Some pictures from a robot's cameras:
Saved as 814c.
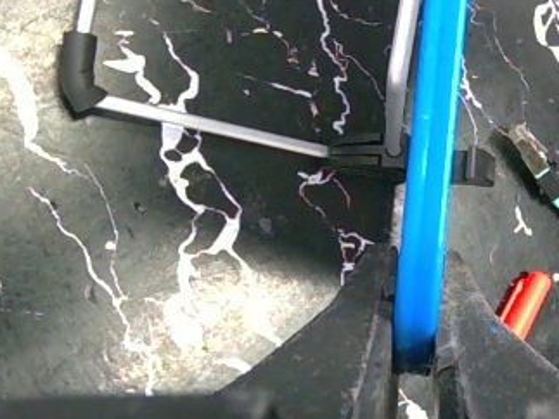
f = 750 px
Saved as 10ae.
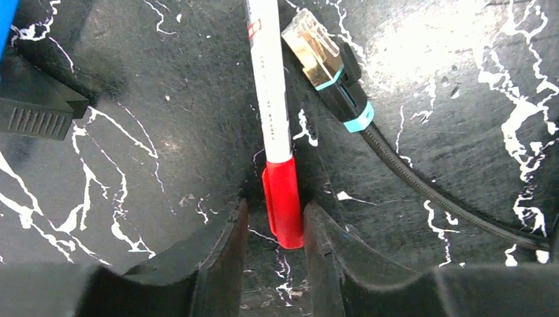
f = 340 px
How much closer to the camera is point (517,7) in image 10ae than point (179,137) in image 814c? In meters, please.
0.172 meters
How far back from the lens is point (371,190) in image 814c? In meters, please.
Approximately 0.313 meters
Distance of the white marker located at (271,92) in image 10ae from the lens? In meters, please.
Approximately 0.119 meters
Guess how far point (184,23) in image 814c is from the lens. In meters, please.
Approximately 0.284 meters
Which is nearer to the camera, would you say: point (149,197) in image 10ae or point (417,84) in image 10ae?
Point (417,84) in image 10ae
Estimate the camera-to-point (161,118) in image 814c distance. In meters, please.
Approximately 0.280 meters
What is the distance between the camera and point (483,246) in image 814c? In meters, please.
Approximately 0.325 meters
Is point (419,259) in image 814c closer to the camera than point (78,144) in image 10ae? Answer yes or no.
Yes
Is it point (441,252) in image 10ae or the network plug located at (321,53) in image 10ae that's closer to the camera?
The network plug located at (321,53) in image 10ae
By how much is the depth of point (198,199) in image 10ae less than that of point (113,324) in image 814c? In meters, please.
0.126 meters
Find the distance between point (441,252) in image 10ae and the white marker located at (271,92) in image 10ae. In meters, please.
Approximately 0.110 meters
